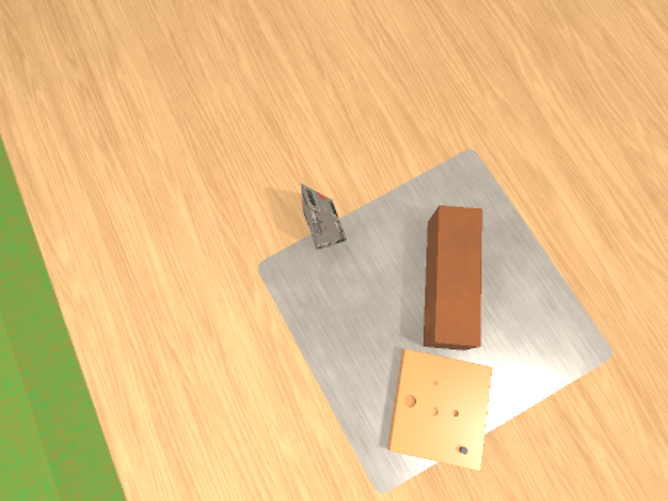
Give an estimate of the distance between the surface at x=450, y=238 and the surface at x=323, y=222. 0.123 metres
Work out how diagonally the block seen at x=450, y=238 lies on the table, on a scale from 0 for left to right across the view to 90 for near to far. 85 deg
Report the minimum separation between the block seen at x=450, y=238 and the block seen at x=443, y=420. 0.008 metres
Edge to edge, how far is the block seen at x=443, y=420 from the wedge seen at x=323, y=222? 0.126 metres
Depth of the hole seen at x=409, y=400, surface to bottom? 0.008 metres
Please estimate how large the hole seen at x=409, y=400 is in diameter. 0.012 metres
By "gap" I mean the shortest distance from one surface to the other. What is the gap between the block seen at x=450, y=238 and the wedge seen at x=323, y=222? 0.085 metres
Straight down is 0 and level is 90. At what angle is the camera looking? 12 deg
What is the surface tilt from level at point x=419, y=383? 0 deg
